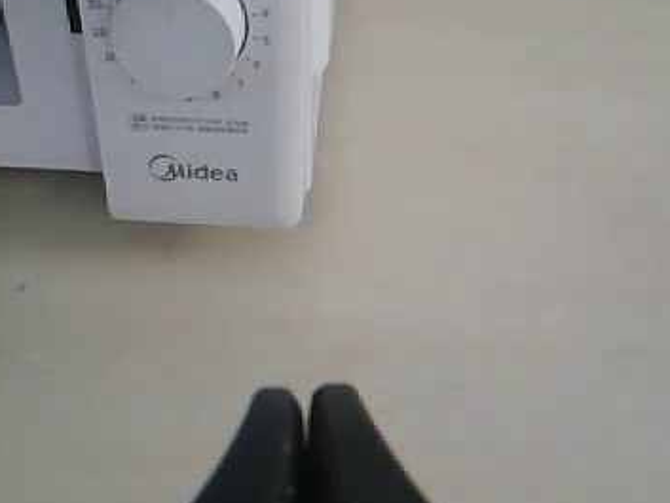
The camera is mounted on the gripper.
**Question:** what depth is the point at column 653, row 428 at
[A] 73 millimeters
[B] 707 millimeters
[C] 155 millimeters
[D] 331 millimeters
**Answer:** [D]

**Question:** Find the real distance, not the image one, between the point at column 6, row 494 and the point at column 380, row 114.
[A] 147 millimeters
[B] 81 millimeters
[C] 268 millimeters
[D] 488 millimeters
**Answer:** [C]

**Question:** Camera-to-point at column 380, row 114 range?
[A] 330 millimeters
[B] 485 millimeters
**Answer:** [B]

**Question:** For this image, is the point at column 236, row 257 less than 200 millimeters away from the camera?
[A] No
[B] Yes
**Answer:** [A]

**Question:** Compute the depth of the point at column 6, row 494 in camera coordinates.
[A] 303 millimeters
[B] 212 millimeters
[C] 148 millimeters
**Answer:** [A]

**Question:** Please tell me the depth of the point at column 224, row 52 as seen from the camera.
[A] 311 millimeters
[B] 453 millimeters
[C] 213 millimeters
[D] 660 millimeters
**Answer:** [A]

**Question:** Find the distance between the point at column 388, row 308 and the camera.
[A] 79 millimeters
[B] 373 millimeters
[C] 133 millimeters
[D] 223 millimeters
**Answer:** [B]

